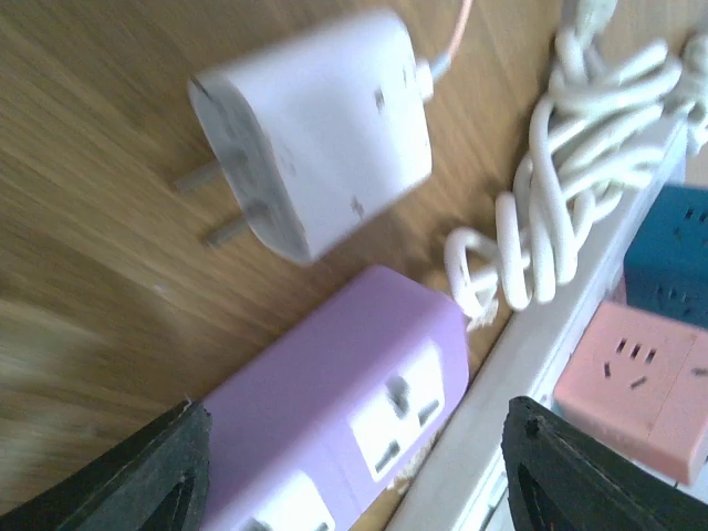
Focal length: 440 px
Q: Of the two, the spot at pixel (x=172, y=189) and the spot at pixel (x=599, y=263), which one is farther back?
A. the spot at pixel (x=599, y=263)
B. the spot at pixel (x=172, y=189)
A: A
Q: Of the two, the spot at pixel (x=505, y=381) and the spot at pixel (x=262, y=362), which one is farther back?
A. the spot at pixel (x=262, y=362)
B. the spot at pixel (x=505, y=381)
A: B
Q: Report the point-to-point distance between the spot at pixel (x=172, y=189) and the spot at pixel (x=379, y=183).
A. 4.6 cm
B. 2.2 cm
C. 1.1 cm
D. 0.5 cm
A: A
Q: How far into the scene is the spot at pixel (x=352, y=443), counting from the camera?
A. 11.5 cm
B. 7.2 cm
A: A
